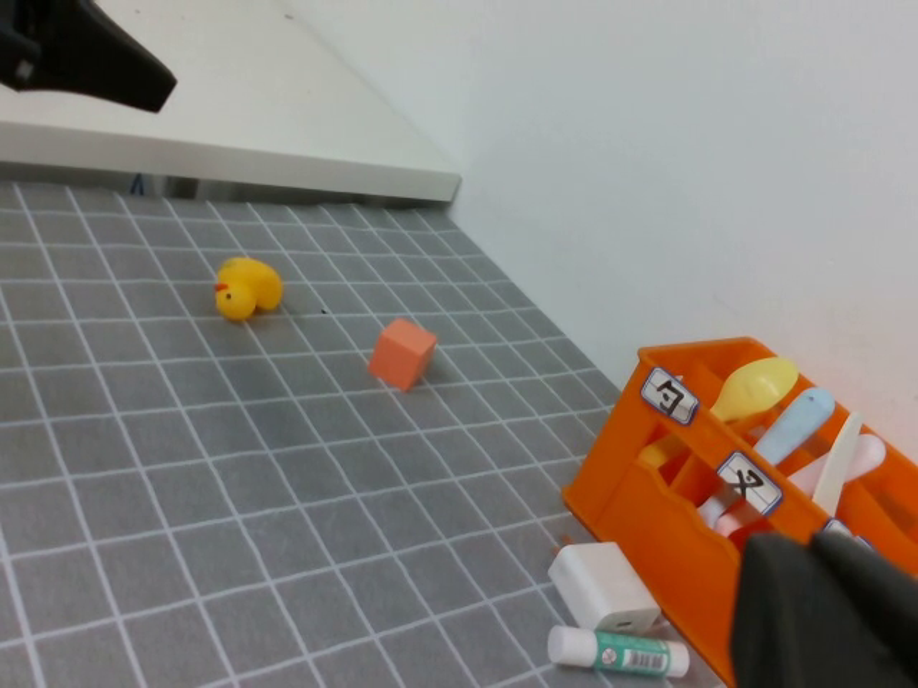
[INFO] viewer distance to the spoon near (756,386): 57.3 cm
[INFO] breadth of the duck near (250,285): 4.9 cm
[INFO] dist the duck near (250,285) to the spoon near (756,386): 36.4 cm
